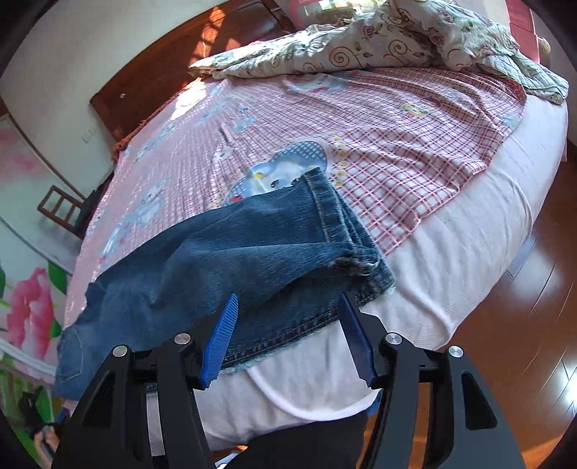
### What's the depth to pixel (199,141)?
19.8 inches

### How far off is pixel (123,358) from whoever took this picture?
2.2 inches

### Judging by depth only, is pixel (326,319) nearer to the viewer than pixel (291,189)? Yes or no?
yes

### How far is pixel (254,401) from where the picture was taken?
6.1 inches

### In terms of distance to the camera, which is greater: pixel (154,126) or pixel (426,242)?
pixel (154,126)

